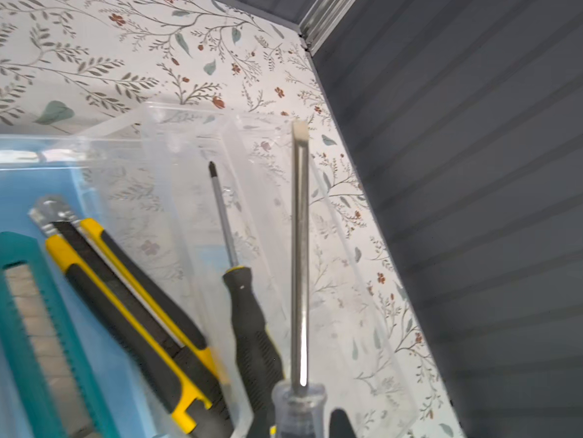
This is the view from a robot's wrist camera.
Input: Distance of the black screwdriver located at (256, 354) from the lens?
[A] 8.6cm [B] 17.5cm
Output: [B]
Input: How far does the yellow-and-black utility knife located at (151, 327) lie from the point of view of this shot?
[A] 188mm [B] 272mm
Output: [A]
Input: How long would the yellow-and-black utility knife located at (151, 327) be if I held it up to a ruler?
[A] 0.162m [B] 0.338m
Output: [A]
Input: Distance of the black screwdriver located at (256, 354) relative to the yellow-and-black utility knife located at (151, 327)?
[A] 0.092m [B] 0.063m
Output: [B]
